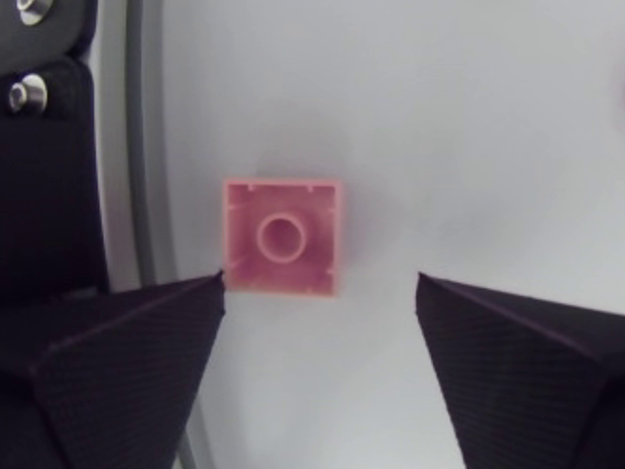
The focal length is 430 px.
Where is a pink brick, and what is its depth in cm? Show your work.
Location: (281, 211)
Opposite edges: (224, 237), (339, 237)
Apparent span = 339 − 224 = 115 px
Actual span ≈ 3.1 cm
Depth = focal length × actual span ÷ apparent span = 430 × 3.1 ÷ 115 = 11.6 cm
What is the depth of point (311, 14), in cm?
13.2
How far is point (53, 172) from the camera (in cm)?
8.7
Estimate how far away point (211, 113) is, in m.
0.138
